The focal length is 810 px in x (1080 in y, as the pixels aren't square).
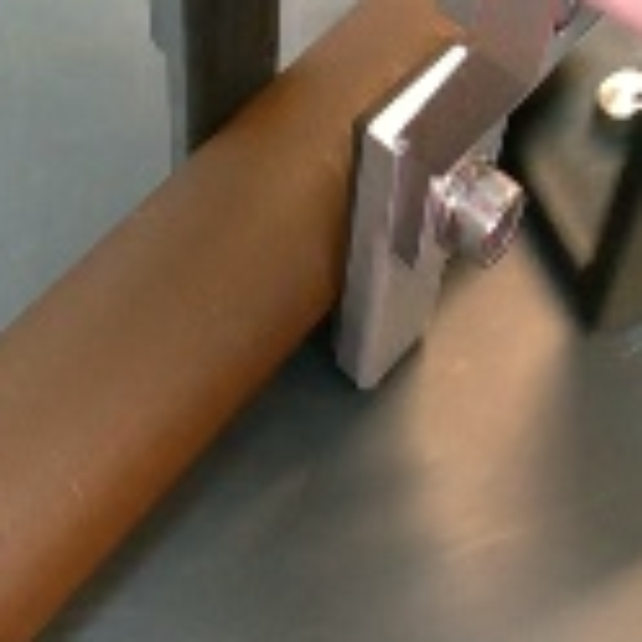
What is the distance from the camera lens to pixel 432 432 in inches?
5.54

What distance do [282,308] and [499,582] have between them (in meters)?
0.050

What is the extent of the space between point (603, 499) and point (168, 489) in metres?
0.071

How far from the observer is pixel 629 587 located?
0.127 metres

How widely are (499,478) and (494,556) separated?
0.037 feet

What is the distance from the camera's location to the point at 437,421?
0.142m

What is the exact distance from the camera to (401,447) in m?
0.139

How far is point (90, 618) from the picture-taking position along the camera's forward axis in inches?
4.72

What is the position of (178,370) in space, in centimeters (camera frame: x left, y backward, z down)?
(2.3, -13.2, 0.6)

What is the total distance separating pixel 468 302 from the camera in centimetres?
15.6

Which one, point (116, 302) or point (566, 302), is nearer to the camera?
point (116, 302)

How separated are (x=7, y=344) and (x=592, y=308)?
0.103m

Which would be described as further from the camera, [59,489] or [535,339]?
[535,339]

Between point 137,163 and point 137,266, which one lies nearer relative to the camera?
point 137,266

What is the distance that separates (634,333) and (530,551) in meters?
0.043

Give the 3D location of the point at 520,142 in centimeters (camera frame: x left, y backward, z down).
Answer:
(-4.0, -17.0, -2.6)

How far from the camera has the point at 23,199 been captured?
0.166 metres

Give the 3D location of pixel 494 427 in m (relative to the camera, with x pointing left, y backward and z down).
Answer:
(-0.030, -0.142, 0.014)

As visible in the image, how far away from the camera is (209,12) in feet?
0.497

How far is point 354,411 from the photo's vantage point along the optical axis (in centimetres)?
14.2

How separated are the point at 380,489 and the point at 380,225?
0.032 m

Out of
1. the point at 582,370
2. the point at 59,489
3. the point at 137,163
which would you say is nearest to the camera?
the point at 59,489

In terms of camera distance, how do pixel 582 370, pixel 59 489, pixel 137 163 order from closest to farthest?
pixel 59 489 < pixel 582 370 < pixel 137 163
